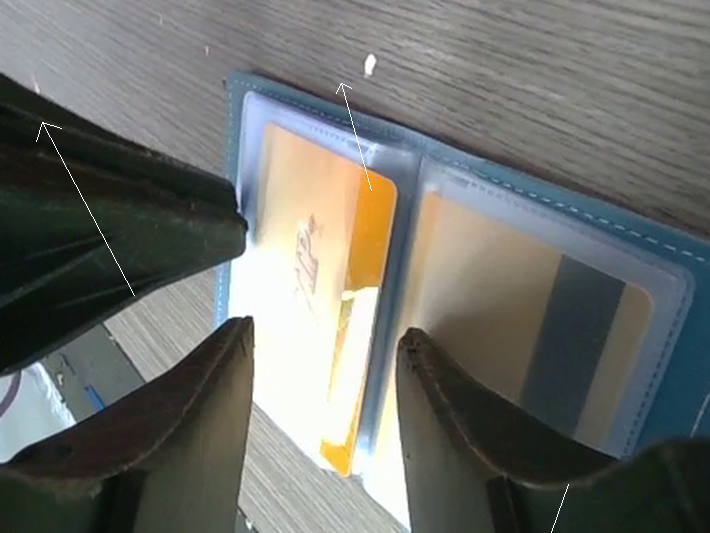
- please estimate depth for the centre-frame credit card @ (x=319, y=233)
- About 0.163 m.
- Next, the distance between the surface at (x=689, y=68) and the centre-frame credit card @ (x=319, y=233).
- About 0.089 m.
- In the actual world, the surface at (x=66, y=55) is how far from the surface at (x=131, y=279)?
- About 0.193 m.
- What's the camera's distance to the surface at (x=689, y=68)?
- About 0.105 m.
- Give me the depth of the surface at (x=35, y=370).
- About 0.478 m.
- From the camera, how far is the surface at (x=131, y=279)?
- About 0.173 m.
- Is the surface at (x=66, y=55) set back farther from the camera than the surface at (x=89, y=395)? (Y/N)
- N.
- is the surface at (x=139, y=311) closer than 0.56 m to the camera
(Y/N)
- Y.
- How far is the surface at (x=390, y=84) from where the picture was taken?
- About 0.155 m.
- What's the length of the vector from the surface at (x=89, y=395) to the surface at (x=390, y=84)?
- About 0.313 m.
